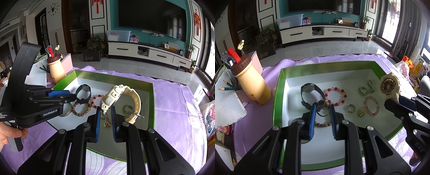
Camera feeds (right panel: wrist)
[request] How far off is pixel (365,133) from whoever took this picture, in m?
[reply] Seen from the camera, pixel (365,133) lies at a depth of 0.063 metres.
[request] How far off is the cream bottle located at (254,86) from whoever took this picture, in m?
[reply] Seen from the camera, the cream bottle located at (254,86) lies at a depth of 0.148 metres.
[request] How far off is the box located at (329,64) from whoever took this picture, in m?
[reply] Seen from the camera, the box located at (329,64) lies at a depth of 0.201 metres.
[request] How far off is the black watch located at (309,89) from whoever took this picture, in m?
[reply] Seen from the camera, the black watch located at (309,89) lies at a depth of 0.212 metres.
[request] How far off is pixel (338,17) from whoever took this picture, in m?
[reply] Seen from the camera, pixel (338,17) lies at a depth of 1.414 metres.
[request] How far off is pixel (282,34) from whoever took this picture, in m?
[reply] Seen from the camera, pixel (282,34) lies at a depth of 1.176 metres.
